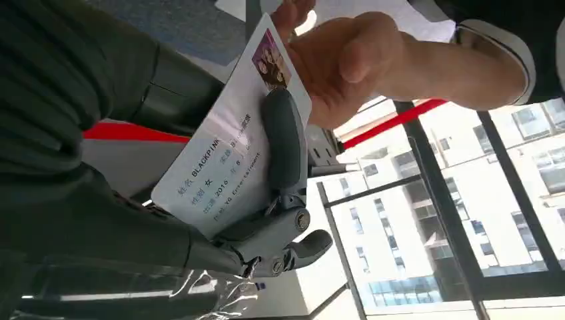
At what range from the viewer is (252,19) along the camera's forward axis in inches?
54.43

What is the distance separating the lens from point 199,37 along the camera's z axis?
5.735 feet

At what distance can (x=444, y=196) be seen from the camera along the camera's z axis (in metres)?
2.912
